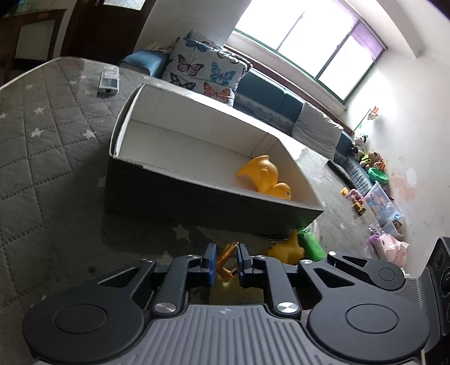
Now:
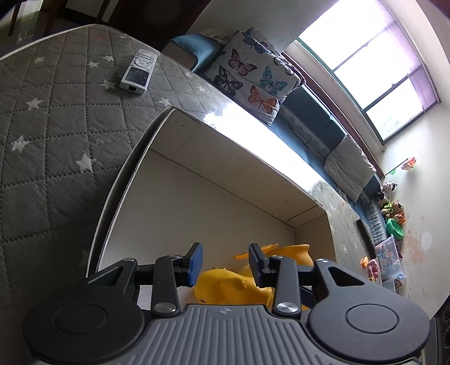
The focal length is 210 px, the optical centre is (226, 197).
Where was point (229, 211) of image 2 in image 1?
[200, 150]
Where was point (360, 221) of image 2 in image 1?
[331, 162]
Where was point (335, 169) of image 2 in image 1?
[303, 137]
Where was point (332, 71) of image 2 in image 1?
[276, 50]
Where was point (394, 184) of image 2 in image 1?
[365, 136]
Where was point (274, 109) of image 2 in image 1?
[230, 97]
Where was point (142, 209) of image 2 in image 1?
[136, 151]
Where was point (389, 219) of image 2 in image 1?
[370, 169]
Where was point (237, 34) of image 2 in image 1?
[179, 41]
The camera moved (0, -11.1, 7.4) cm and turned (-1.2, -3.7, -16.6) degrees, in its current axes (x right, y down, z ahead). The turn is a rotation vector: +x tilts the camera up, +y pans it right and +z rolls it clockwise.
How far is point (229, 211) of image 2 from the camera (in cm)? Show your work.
Same point in image 1: (200, 150)
Lens distortion: small
With the camera's turn undone = (200, 150) rotated by (1.2, 3.7, 16.6) degrees = (229, 142)
Disparity in y = 142 − 211 = -69 px
Pixels from centre = 142 − 197 = -55 px
Depth = (focal length × move down − pixels from centre × move ahead) / disparity = (210 × (-11.1) − (-55) × 7.4) / (-69) = (-2331 − (-407)) / (-69) = -1924 / (-69) = 27.9 cm
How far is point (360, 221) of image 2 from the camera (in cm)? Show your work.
Same point in image 1: (331, 162)
Lens distortion: too large to triangulate
Estimated depth ≈ 63.9 cm
